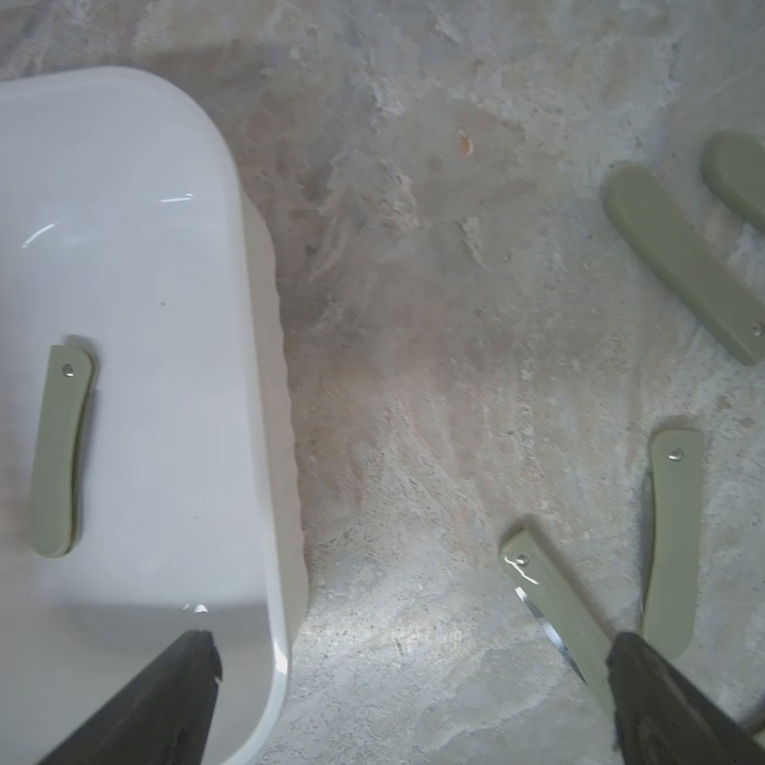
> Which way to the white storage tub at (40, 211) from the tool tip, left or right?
left
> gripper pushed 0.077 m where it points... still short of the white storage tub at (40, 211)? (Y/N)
Y
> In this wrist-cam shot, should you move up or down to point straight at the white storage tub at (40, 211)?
up
